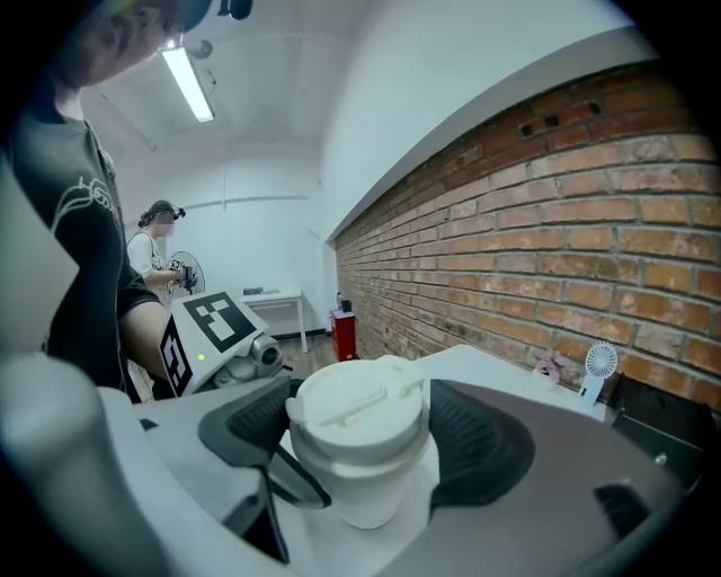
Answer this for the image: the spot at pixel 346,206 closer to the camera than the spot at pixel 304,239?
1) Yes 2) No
1
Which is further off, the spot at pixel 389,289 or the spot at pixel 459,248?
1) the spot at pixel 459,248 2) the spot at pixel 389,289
2
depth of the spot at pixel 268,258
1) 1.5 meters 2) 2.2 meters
2
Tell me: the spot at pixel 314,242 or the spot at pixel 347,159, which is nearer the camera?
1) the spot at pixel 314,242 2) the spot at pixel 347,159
2
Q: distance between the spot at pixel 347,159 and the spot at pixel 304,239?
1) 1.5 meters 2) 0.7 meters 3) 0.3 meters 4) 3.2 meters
1
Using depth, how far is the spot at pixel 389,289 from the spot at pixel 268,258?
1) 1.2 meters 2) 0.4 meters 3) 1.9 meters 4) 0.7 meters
3
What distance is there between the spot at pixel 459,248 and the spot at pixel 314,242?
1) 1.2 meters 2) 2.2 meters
2
